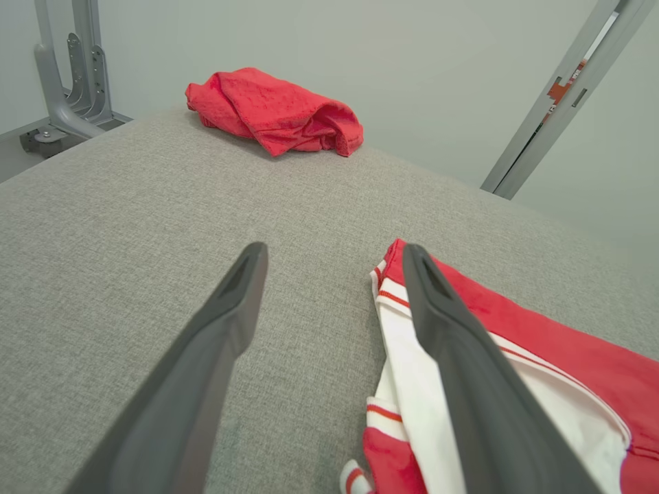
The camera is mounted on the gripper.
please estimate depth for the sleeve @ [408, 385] 177 millimeters
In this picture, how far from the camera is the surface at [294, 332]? 205 millimeters
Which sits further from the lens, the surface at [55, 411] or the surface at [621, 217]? The surface at [621, 217]
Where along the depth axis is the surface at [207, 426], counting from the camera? 66 millimeters
